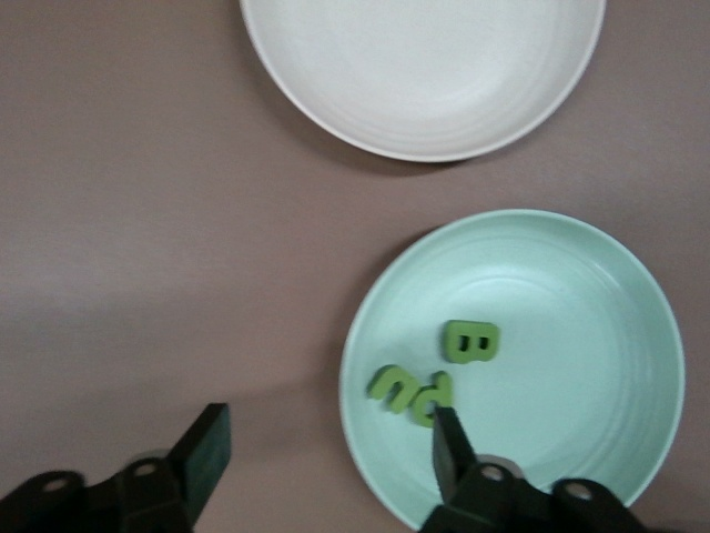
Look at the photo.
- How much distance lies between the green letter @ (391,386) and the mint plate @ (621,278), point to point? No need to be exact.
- From the green letter @ (391,386) to the mint plate @ (621,278) it is 148 mm.
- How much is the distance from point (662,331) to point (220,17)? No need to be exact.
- A straight line from point (662,331) to point (220,17) would be 313 mm long.
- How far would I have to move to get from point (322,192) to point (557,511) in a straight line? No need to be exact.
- The distance separating point (322,192) and point (557,511) is roughly 197 mm.
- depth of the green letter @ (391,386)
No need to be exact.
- From the viewpoint of this photo, the green letter @ (391,386) is 251 mm away.
